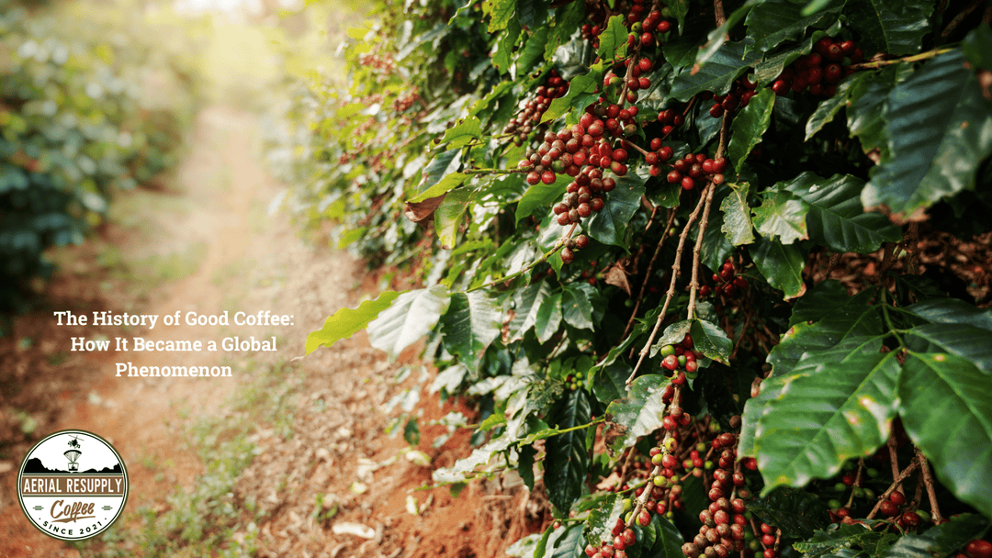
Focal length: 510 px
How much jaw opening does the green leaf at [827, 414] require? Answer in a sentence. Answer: The physical width of the green leaf at [827, 414] comes out to 3.0 in.
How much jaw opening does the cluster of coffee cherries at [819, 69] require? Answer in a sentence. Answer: The physical width of the cluster of coffee cherries at [819, 69] comes out to 1.8 in.
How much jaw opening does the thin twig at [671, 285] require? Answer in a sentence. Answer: The physical width of the thin twig at [671, 285] comes out to 0.2 in.
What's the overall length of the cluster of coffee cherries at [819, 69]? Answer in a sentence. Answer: The longest visible dimension of the cluster of coffee cherries at [819, 69] is 3.6 in.
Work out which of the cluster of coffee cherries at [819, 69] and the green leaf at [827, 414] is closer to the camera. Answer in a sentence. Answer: Looking at the cluster of coffee cherries at [819, 69] and the green leaf at [827, 414], the camera sits closer to the green leaf.
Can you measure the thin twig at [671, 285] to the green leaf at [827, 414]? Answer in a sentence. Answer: The straight-line distance between the thin twig at [671, 285] and the green leaf at [827, 414] is 8.9 in.
